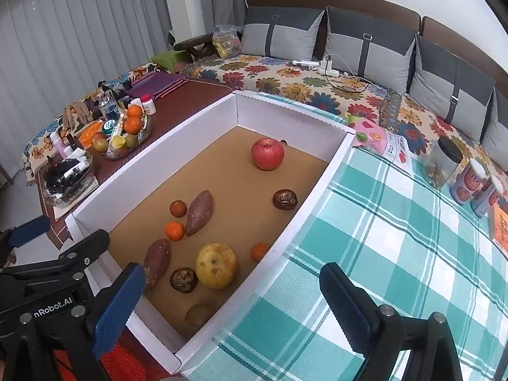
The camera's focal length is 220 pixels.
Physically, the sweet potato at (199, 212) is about 8 centimetres in length.
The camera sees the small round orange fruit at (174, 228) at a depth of 36 centimetres.
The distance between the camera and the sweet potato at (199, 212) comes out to 37 centimetres.
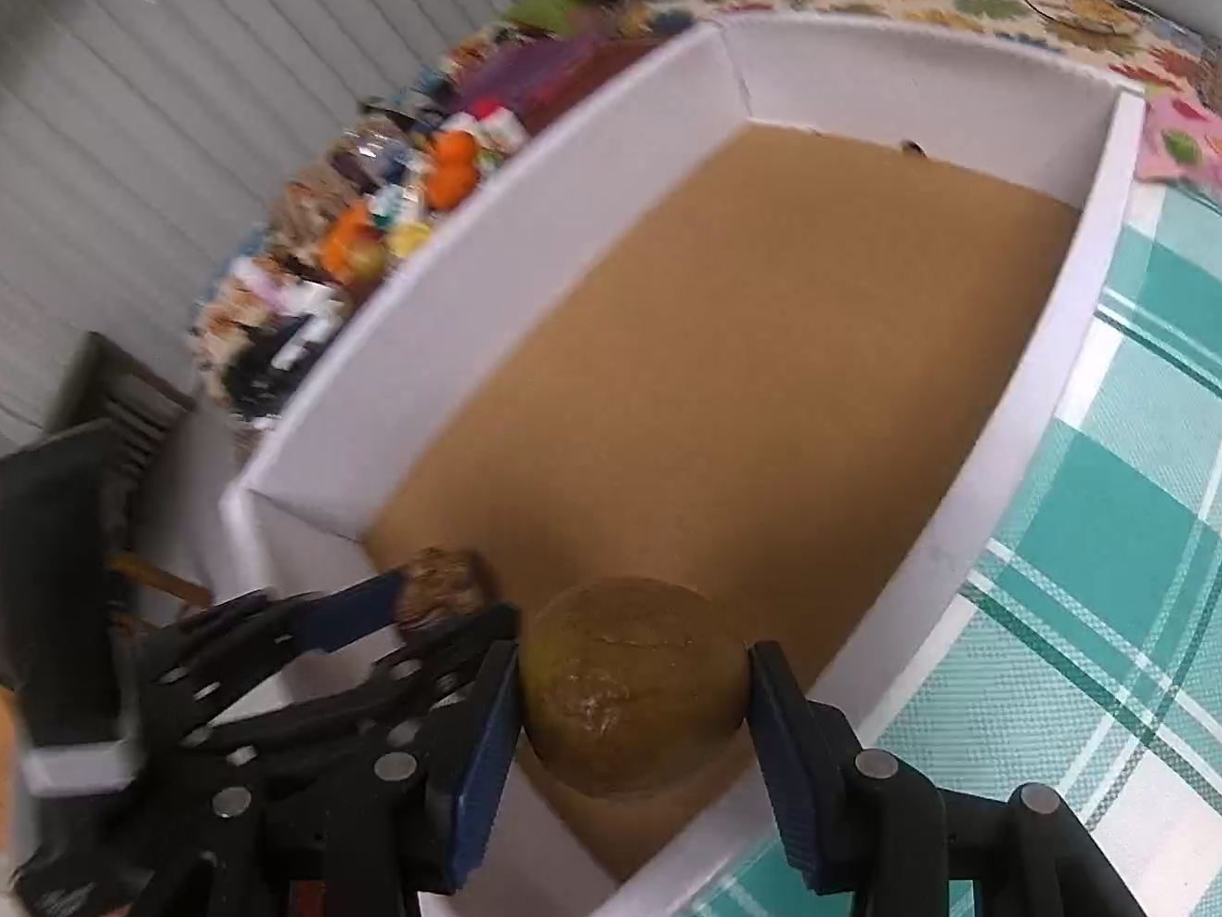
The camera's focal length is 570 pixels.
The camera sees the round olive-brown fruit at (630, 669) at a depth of 10 centimetres.
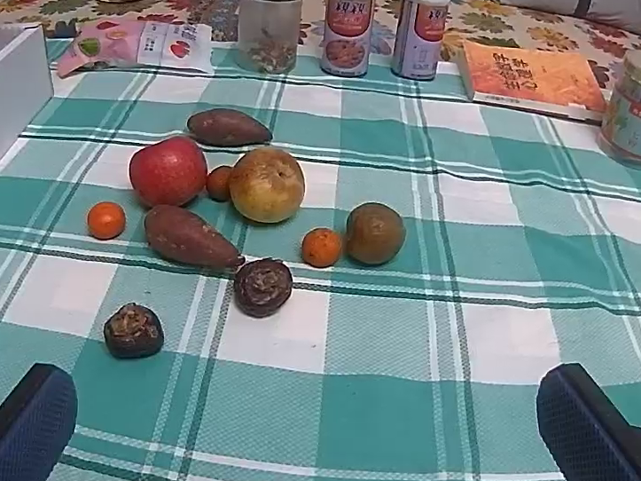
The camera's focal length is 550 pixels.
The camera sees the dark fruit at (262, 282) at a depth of 39 centimetres.
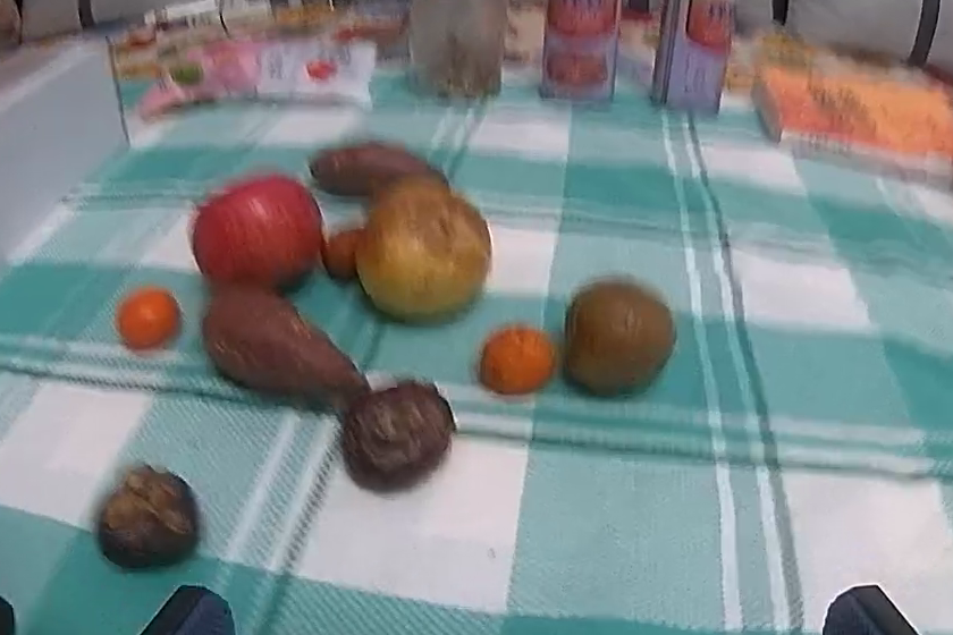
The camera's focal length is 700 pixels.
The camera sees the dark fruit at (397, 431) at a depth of 25 centimetres.
